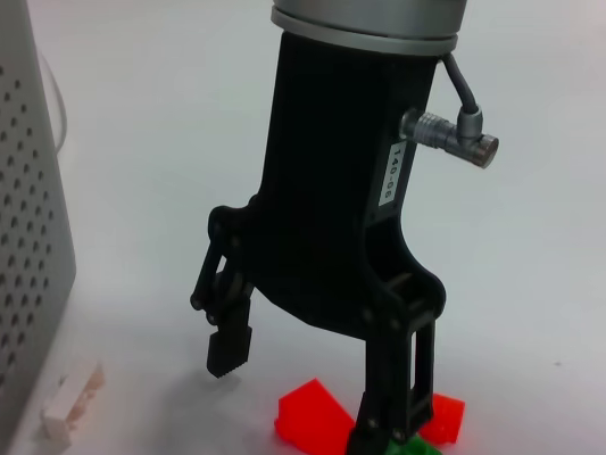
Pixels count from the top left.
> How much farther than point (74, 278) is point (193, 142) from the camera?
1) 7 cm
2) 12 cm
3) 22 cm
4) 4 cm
2
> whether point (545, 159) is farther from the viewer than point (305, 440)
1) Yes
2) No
1
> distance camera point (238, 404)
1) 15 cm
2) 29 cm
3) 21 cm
2
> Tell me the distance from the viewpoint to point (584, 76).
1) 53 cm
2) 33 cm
1
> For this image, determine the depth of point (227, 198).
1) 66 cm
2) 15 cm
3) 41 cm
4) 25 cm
3
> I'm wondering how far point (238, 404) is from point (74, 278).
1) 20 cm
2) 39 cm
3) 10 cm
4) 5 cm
3
